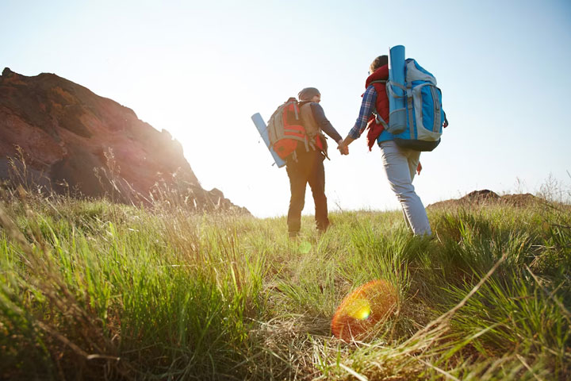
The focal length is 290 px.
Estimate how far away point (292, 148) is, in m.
3.42
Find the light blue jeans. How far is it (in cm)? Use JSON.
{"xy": [404, 184], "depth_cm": 242.8}
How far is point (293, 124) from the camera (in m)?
3.47
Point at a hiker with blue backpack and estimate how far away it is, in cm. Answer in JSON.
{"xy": [401, 127], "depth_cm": 230.9}
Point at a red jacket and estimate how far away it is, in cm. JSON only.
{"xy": [378, 104], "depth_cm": 255.6}
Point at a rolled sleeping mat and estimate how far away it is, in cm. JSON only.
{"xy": [396, 90], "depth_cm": 237.2}
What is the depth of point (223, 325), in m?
1.28
